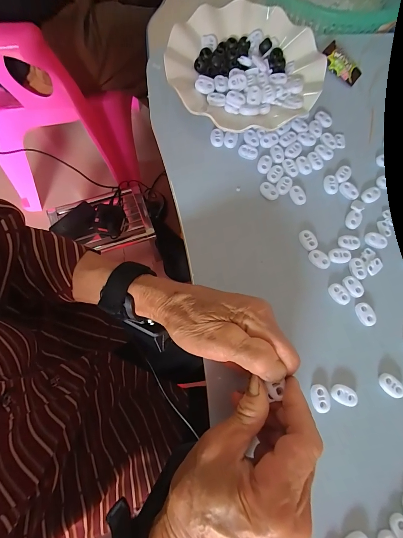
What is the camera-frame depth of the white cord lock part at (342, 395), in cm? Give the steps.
Opposite edges: (331, 388), (357, 403)
True size across the line of sight ≈ 2.6 cm
Size in pixels = √((357 - 331)² + (403 - 388)²) = 30 px
Focal length ≈ 270 px
Distance = focal length · true size / size in pixels = 270 · 2.6 / 30 = 23.4 cm
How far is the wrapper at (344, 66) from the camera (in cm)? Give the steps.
Opposite edges: (325, 48), (355, 82)
True size across the line of sight ≈ 5.6 cm
Size in pixels = √((355 - 325)² + (82 - 48)²) = 45 px
Distance = focal length · true size / size in pixels = 270 · 5.6 / 45 = 33.6 cm
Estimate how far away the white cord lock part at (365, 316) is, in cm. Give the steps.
Opposite edges: (359, 302), (372, 326)
True size across the line of sight ≈ 2.5 cm
Size in pixels = √((372 - 359)² + (326 - 302)²) = 27 px
Distance = focal length · true size / size in pixels = 270 · 2.5 / 27 = 25.0 cm
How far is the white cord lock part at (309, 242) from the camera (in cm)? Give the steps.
Opposite edges: (302, 230), (313, 250)
True size across the line of sight ≈ 2.3 cm
Size in pixels = √((313 - 302)² + (250 - 230)²) = 23 px
Distance = focal length · true size / size in pixels = 270 · 2.3 / 23 = 27.0 cm
